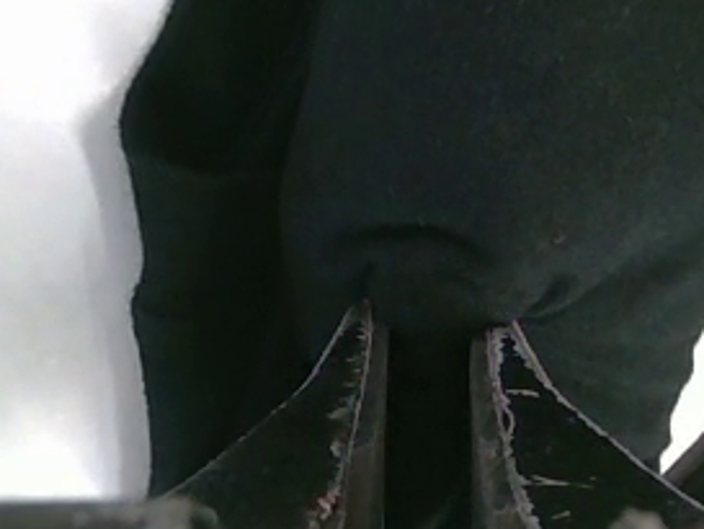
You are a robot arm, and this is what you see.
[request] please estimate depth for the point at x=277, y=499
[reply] It's 8.2 centimeters away.
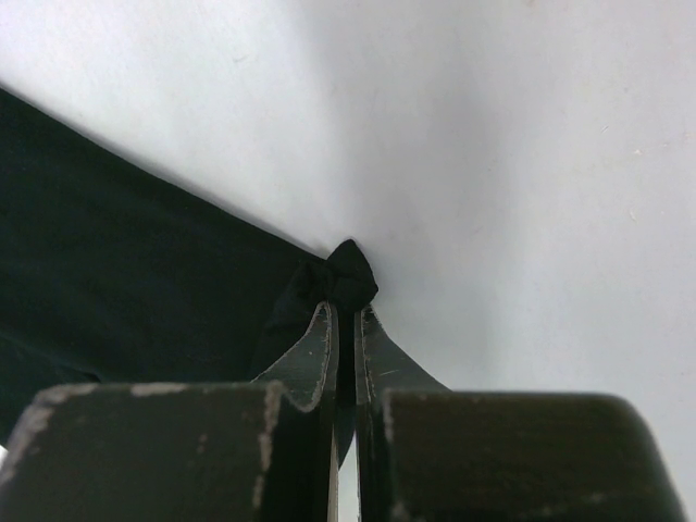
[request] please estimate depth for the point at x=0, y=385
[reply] It's 23.9 centimeters away.
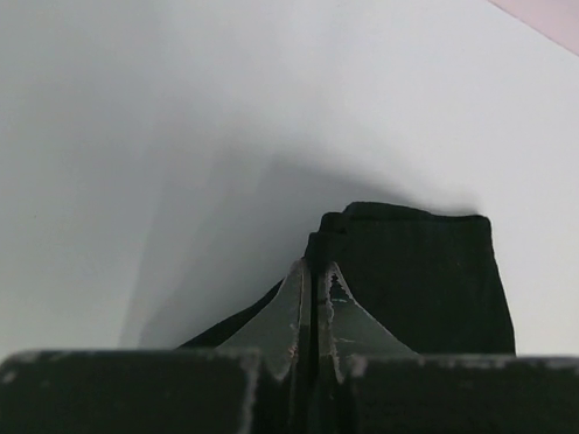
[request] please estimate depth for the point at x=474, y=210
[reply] It's 20.5 centimeters away.
